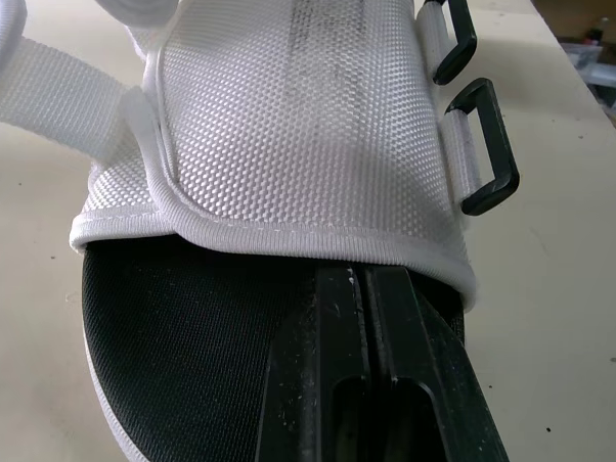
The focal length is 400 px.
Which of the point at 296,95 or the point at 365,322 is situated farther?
the point at 296,95

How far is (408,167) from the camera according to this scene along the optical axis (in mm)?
97

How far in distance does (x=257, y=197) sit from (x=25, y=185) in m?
0.11

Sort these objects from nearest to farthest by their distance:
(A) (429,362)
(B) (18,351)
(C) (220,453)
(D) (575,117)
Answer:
1. (A) (429,362)
2. (C) (220,453)
3. (B) (18,351)
4. (D) (575,117)

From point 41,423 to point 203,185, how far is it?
71 millimetres

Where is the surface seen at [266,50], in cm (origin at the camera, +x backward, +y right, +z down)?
(-11.0, -1.1, -5.0)

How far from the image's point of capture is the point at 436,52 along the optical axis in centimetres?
12.3

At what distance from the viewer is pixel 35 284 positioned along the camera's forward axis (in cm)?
12.1

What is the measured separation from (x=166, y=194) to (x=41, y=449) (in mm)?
67

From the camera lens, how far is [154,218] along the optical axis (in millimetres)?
101

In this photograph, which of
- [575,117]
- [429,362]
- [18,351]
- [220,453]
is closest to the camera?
[429,362]

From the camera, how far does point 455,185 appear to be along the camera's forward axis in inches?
4.16

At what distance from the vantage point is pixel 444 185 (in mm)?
104

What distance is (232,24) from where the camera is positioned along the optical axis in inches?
4.64

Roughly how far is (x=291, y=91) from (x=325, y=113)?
12 millimetres

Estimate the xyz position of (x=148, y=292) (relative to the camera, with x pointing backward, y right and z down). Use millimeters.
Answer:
(-105, -41, 16)

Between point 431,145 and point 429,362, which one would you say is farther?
point 431,145

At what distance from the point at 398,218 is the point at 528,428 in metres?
0.06

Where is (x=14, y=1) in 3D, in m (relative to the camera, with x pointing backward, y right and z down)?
(-0.097, -0.071, -0.056)

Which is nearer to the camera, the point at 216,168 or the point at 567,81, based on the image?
the point at 216,168

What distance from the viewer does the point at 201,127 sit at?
0.10 metres

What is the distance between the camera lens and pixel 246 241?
89mm
